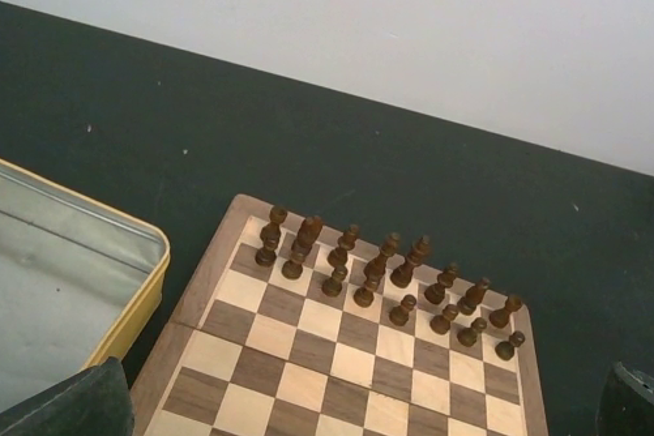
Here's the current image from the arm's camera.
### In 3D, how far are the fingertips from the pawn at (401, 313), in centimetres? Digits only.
31.1

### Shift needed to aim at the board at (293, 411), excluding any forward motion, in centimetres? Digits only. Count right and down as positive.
(-4.7, 17.8)

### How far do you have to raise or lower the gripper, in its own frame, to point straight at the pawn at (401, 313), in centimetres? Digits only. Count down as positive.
16.9

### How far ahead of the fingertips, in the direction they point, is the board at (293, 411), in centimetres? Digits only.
16.7

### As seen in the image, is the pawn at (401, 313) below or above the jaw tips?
above

